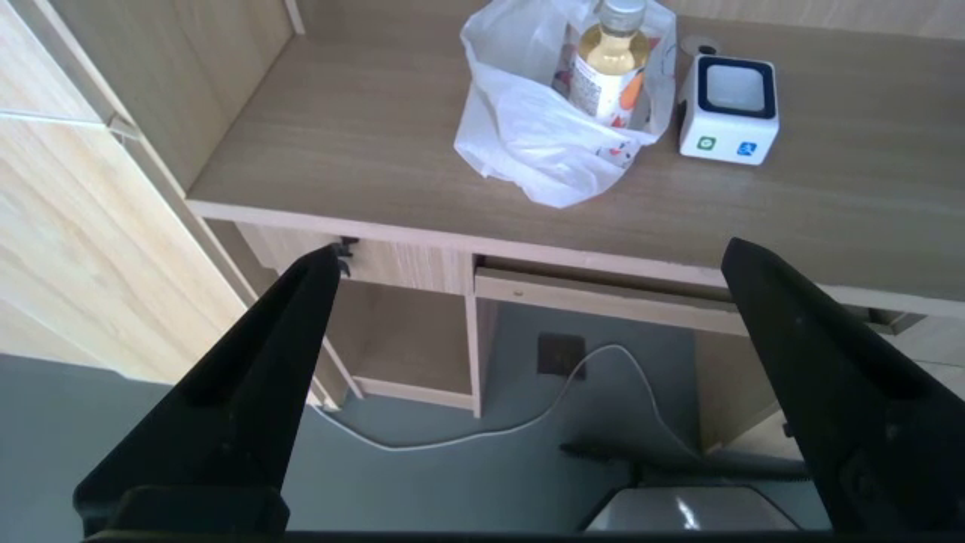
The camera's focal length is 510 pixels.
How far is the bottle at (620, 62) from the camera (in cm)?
46.5
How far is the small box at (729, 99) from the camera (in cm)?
59.5
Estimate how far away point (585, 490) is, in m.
1.010
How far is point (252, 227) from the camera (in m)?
0.578
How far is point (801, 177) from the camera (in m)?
0.555
